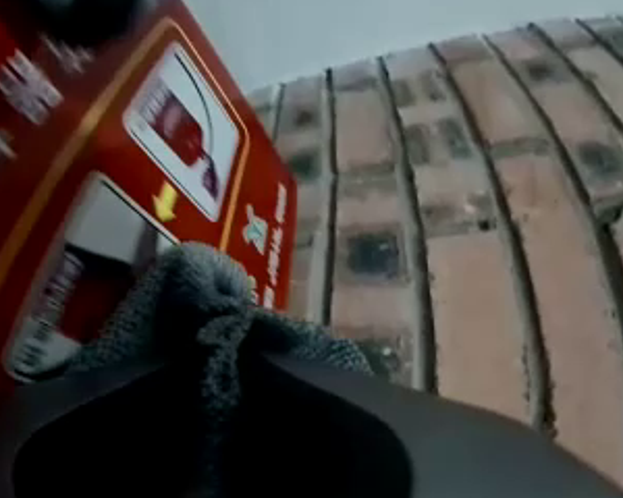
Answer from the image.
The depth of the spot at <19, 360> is 0.053 m.
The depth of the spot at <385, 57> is 0.325 m.
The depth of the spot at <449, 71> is 0.281 m.
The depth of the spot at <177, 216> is 0.113 m.
